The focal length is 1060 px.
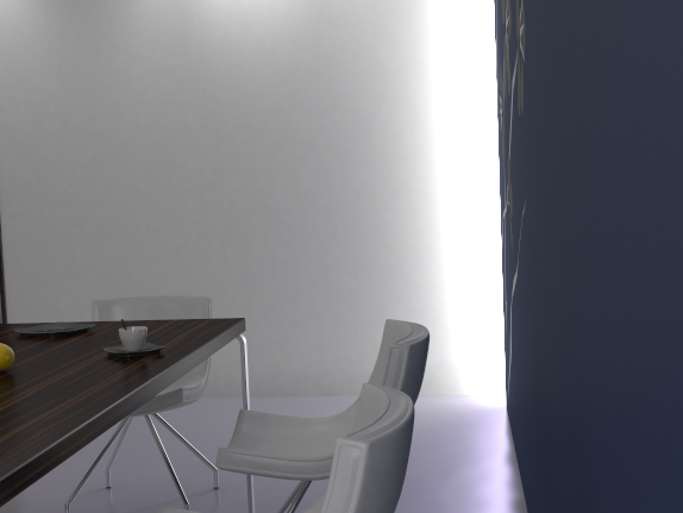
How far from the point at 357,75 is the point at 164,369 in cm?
360

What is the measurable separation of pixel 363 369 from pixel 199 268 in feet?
3.70

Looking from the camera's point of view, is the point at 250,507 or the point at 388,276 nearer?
the point at 250,507

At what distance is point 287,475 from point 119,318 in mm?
1654

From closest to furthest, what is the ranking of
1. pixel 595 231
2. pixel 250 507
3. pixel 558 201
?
1. pixel 595 231
2. pixel 558 201
3. pixel 250 507

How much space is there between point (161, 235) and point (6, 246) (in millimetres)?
978

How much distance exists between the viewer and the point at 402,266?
6.05 m

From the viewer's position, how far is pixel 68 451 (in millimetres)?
1994

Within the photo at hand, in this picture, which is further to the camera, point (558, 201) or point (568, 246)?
point (558, 201)

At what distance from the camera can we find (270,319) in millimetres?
6159

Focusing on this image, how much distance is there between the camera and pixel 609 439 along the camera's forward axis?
157 cm

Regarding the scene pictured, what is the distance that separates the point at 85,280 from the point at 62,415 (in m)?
4.21

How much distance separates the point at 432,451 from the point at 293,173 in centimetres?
198

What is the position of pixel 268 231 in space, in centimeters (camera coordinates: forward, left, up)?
(612, 43, 15)

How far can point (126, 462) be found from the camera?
189 inches

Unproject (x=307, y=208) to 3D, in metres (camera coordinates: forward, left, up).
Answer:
(6.08, 0.20, 0.27)

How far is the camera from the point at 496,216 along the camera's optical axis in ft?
19.6

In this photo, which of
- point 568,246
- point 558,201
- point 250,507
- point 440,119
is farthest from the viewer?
point 440,119

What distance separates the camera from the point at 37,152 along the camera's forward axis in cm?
624

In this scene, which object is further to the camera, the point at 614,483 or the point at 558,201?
the point at 558,201

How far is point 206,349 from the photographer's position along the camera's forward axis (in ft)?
10.2

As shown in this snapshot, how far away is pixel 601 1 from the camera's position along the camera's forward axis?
151cm

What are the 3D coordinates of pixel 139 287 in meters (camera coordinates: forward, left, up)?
(6.23, 1.20, -0.18)
